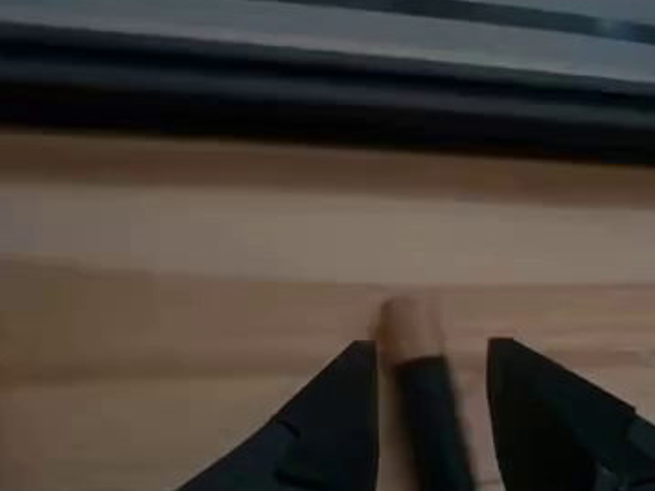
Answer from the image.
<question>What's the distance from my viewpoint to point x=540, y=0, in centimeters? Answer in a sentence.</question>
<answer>Seen from the camera, point x=540, y=0 lies at a depth of 149.9cm.</answer>
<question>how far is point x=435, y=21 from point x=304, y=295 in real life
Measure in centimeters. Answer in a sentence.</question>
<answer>Point x=435, y=21 lies at a distance from point x=304, y=295 of about 138.7cm.</answer>
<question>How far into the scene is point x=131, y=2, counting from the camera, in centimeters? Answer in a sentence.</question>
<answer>The estimated depth of point x=131, y=2 from the camera is 128.4cm.</answer>
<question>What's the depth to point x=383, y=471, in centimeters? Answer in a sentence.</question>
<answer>Relative to the camera, point x=383, y=471 sits at a depth of 13.4cm.</answer>
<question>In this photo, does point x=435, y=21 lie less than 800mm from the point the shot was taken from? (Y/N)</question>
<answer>N</answer>
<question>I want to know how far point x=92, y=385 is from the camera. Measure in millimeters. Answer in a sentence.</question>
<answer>The estimated depth of point x=92, y=385 from the camera is 134mm.</answer>
